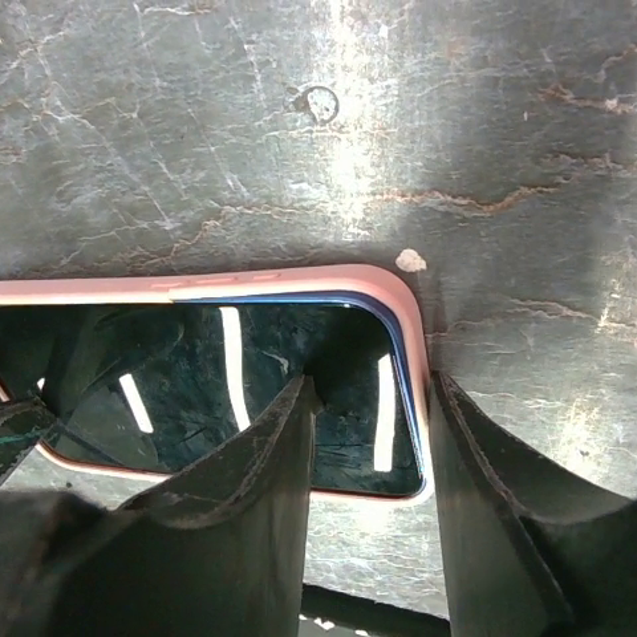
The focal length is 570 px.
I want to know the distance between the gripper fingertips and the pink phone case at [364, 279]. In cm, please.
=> 3
